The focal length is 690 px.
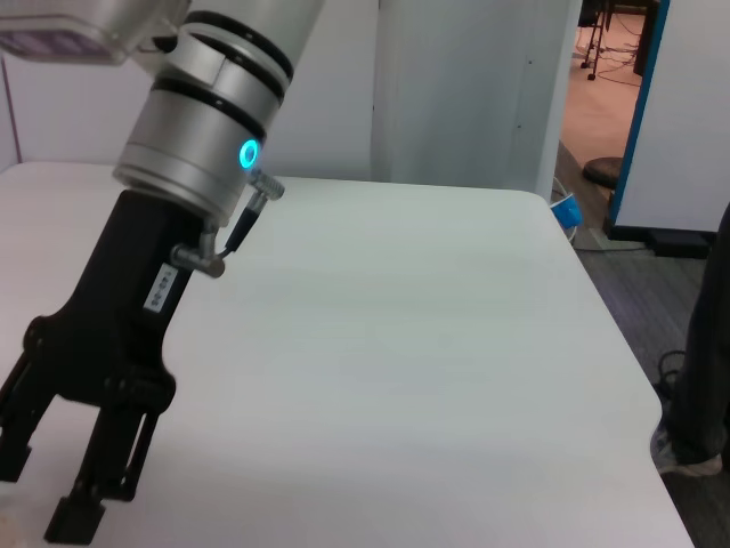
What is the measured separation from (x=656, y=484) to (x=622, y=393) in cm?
7.9

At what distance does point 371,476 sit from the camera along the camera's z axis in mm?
362

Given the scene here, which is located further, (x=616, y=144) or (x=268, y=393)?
(x=616, y=144)

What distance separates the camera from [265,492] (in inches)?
13.73

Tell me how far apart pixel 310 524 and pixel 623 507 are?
0.514 ft

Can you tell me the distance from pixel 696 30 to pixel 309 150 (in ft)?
4.720

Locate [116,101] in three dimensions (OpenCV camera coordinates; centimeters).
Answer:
(-25.4, -18.8, 74.1)

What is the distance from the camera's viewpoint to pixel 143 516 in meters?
0.333

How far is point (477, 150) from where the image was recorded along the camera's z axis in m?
0.793

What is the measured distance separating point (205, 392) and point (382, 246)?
0.244 metres

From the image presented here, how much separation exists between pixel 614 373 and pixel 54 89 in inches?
24.15

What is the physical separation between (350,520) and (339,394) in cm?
9.7

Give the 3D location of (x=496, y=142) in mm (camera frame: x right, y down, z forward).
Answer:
(158, -155, 790)

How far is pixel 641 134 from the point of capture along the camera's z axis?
6.255 ft

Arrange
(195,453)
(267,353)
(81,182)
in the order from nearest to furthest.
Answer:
1. (195,453)
2. (267,353)
3. (81,182)

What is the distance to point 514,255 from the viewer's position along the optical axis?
60.6 centimetres

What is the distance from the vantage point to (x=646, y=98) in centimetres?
186.8

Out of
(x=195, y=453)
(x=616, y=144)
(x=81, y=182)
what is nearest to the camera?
(x=195, y=453)

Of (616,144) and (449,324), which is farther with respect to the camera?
(616,144)

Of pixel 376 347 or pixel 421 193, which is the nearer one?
pixel 376 347

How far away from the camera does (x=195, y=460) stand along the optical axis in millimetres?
367

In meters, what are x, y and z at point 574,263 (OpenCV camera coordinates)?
(0.186, -0.013, 0.598)

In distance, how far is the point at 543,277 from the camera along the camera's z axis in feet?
1.872
